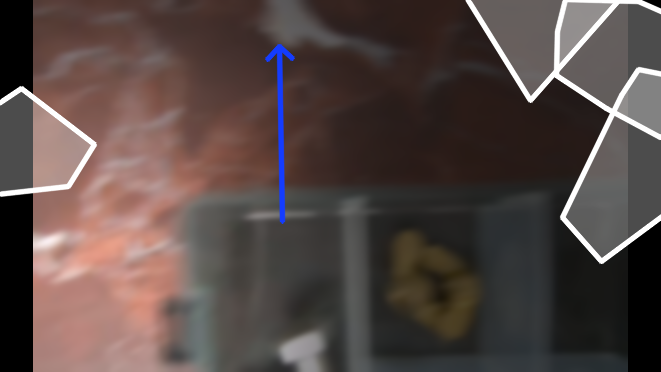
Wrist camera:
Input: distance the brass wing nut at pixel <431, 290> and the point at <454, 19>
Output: about 12.3 cm
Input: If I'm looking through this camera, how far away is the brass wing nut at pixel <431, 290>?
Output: about 19.6 cm
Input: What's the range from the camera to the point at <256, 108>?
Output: about 20.8 cm
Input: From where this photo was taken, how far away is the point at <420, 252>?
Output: about 20.0 cm
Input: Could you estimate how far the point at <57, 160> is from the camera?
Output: about 20.4 cm
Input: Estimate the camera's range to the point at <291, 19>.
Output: about 21.1 cm
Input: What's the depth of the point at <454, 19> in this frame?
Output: about 21.4 cm
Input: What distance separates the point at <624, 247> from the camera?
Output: about 20.3 cm
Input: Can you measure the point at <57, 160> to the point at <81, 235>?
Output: about 3.7 cm
